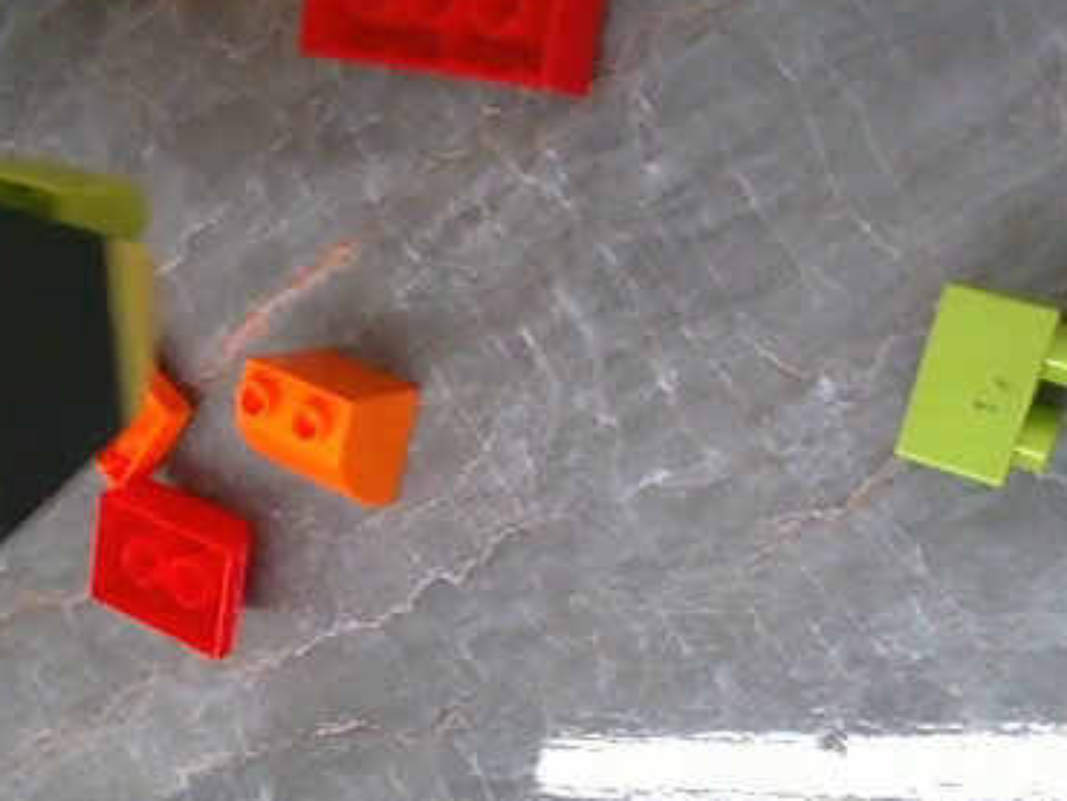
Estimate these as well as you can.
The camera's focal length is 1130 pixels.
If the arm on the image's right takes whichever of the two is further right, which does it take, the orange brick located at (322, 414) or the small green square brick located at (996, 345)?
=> the small green square brick
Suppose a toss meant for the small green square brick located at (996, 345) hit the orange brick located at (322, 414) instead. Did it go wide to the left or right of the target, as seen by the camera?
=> left
